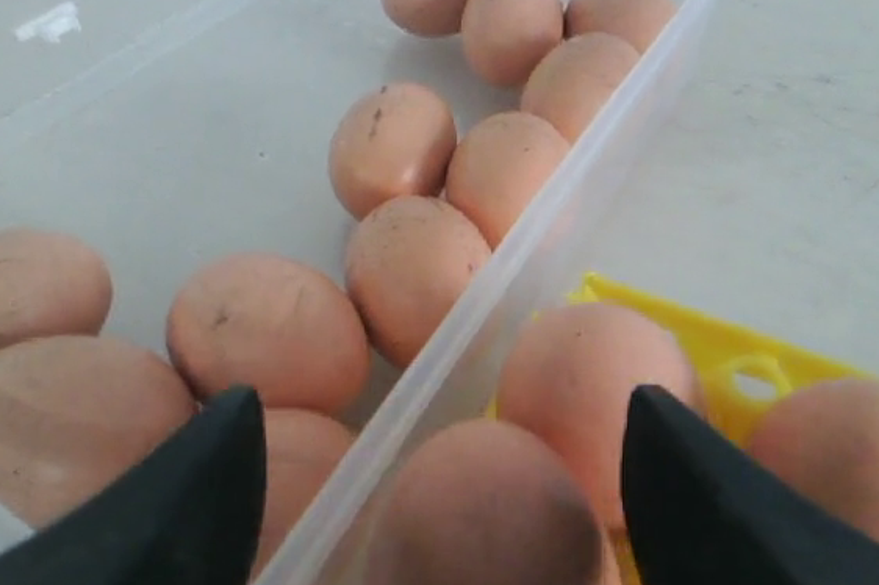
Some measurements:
- A tray lid slides in from the camera's right side. Which is hidden last: the brown egg located at [396, 138] or the smooth orange-brown egg located at [573, 369]?
= the brown egg
- If the items were listed from top to bottom as they appear in the image, would the smooth orange-brown egg located at [573, 369] come after the brown egg located at [396, 138]?
= yes
- In standard pixel coordinates, does the smooth orange-brown egg located at [573, 369] have a larger x-coordinate than the brown egg located at [396, 138]?
= yes
- Moving the smooth orange-brown egg located at [573, 369] and the brown egg located at [396, 138] only sideways so that one eclipses the other as seen from the camera, which gets eclipsed, the brown egg located at [396, 138] or the smooth orange-brown egg located at [573, 369]?
= the brown egg
- Suppose a depth-based mist overlay is applied to the picture. Which of the brown egg located at [396, 138] or the smooth orange-brown egg located at [573, 369] would be hidden less by the mist?
= the smooth orange-brown egg
